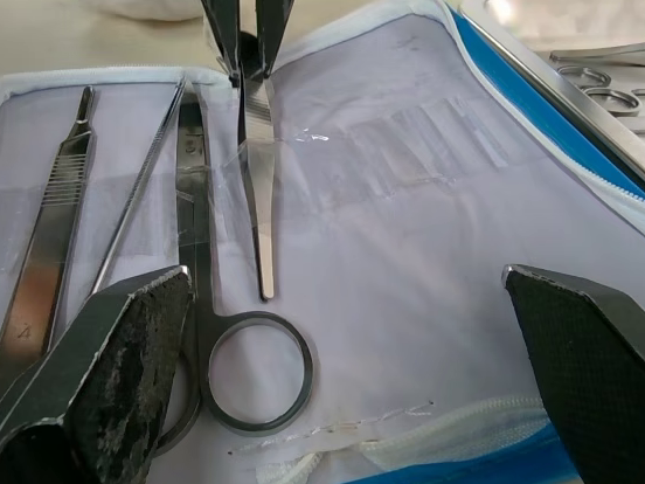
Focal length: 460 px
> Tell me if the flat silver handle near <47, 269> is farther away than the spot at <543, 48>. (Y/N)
N
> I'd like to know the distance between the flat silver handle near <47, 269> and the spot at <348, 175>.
3 inches
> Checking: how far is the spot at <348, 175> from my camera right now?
5 inches
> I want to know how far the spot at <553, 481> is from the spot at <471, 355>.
1 inch
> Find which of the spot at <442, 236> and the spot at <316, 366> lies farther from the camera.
the spot at <442, 236>
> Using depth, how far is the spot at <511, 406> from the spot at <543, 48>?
8 inches
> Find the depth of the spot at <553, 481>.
3 inches
